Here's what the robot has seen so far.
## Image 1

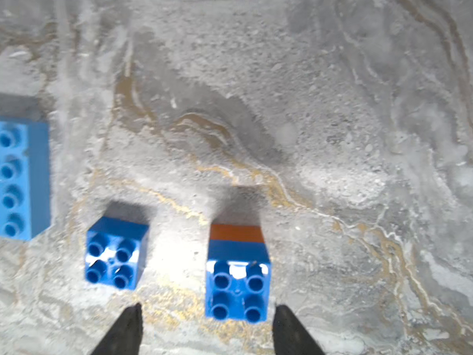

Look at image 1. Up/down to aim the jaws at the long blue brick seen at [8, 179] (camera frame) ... up
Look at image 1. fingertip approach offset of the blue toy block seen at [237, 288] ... 2.9 centimetres
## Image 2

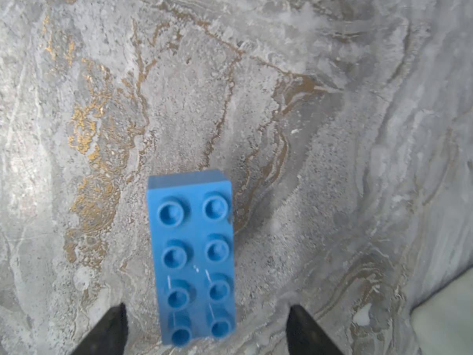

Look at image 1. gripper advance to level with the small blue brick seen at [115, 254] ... 5.0 centimetres
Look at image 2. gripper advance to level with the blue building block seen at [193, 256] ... 1.4 centimetres
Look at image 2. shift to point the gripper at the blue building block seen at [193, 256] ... left by 0.6 centimetres, then up by 1.6 centimetres
